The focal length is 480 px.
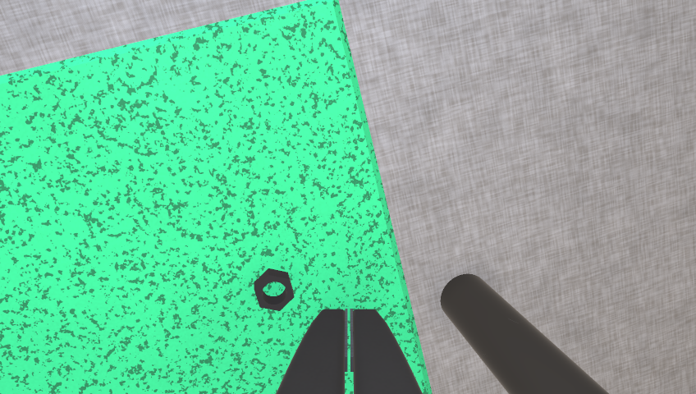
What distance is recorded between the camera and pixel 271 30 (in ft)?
0.39

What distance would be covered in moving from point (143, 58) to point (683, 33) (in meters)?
0.96

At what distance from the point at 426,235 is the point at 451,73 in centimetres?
26.7

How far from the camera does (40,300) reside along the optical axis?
0.406 ft

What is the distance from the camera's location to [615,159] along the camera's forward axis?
84.2 centimetres

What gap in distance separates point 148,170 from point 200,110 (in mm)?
20

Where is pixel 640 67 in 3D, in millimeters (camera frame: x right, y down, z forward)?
(493, -218, 808)

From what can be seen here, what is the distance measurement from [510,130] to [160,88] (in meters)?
0.75

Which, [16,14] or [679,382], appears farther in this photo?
[679,382]

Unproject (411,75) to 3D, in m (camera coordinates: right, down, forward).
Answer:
(0.098, -0.187, 0.742)

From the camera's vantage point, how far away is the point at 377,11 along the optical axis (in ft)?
2.33

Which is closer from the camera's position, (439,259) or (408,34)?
(408,34)

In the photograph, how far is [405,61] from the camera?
735 mm

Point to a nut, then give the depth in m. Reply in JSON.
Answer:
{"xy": [277, 300], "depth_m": 0.133}

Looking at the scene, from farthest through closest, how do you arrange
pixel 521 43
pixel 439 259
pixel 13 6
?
pixel 439 259 → pixel 521 43 → pixel 13 6

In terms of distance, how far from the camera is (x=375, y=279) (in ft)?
0.46

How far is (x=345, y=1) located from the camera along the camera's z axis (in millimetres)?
698

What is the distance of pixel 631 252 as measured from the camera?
895 mm
